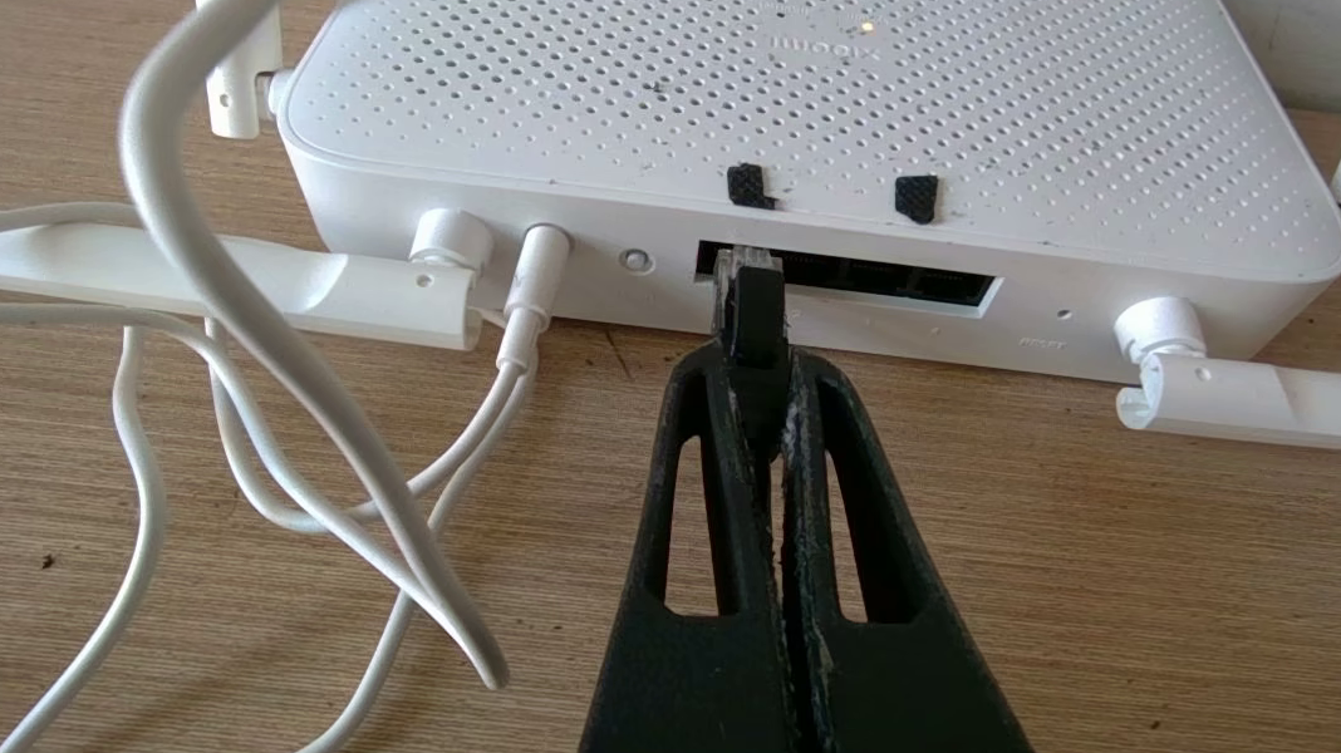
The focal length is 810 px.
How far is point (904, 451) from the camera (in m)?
0.167
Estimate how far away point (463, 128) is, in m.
0.153
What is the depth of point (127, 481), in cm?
14.8
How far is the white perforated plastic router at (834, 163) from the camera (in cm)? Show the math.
Real size ≈ 20.6 cm
Endpoints: (294, 163), (1310, 163)
Apparent size = 1310 - 294 = 1016 px
Distance from the camera = focal length × real size / apparent size = 810 × 20.6 / 1016 = 16.4 cm
